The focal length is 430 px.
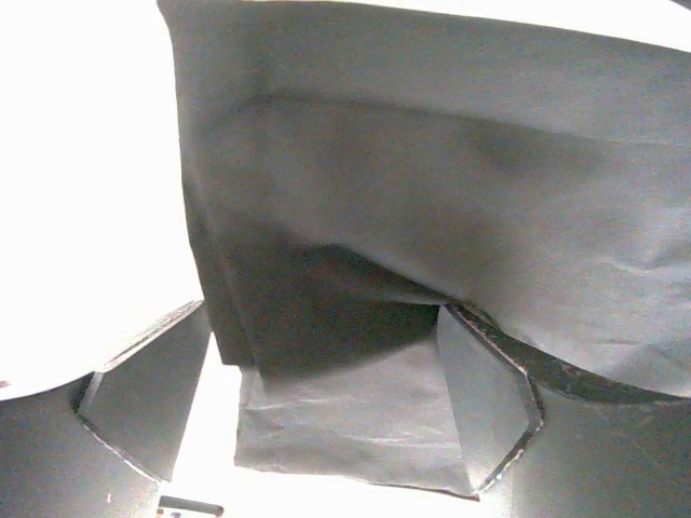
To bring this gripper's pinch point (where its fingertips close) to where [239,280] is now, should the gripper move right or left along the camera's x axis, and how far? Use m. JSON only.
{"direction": "left", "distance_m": 0.026}

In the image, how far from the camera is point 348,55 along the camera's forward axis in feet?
0.305

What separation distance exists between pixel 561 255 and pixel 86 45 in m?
0.134

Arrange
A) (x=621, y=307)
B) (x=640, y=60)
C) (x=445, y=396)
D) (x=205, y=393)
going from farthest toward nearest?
(x=205, y=393), (x=445, y=396), (x=621, y=307), (x=640, y=60)

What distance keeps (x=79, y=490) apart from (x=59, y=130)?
8.9 centimetres

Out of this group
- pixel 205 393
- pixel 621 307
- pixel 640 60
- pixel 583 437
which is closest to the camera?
pixel 583 437

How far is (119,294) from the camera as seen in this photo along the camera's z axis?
0.527 feet

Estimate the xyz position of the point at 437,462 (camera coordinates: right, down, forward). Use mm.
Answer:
(52, 104, 220)

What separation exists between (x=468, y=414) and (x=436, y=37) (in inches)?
3.73

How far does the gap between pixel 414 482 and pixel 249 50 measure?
0.234 m

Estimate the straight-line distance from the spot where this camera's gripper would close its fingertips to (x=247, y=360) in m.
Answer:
0.037

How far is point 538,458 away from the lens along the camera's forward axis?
0.074 m

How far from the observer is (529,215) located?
0.116 meters

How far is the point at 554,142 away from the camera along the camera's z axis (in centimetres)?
10.4

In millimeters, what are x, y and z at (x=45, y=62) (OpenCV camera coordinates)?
(-69, -48, 99)

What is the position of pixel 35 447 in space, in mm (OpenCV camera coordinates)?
(-47, 29, 66)

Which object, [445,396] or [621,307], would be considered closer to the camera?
[621,307]

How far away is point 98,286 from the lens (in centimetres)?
15.8

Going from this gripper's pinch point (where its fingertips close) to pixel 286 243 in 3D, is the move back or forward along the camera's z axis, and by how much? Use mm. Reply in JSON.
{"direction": "back", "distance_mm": 24}

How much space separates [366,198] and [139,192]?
67 mm

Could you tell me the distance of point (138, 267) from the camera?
149 millimetres

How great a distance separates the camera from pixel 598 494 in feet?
0.202

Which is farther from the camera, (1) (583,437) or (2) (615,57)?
(2) (615,57)

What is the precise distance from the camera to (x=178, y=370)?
0.122 m

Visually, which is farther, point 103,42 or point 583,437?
point 103,42

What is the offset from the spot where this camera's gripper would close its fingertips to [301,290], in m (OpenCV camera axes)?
(-0.006, -0.008, -0.013)

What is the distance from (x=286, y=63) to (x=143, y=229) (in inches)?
2.91
